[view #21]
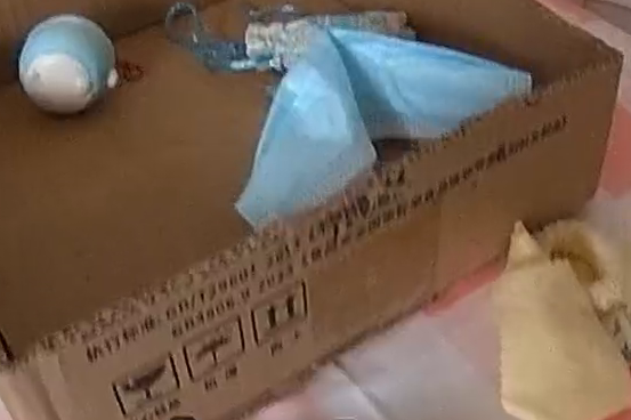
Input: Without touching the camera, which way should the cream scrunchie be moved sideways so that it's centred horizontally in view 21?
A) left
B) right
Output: A)
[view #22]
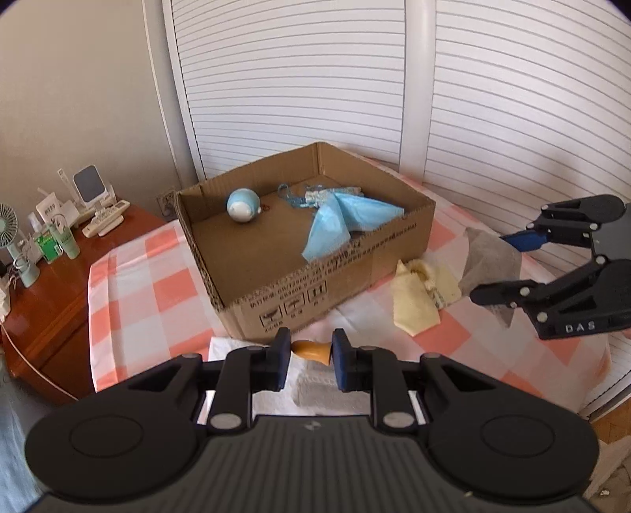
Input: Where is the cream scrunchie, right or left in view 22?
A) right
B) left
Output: A)
